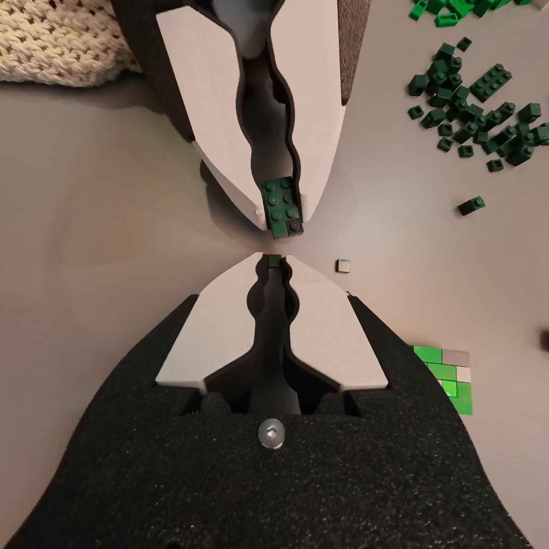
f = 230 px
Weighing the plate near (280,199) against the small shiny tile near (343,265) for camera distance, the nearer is the plate.
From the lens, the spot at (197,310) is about 0.09 metres away.
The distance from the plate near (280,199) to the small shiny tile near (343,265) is 0.06 metres.
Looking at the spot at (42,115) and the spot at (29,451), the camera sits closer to the spot at (29,451).
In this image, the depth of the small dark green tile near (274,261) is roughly 0.14 metres.
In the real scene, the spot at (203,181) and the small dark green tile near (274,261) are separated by 0.07 metres, point to point.
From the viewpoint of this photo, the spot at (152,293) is 0.14 metres away.
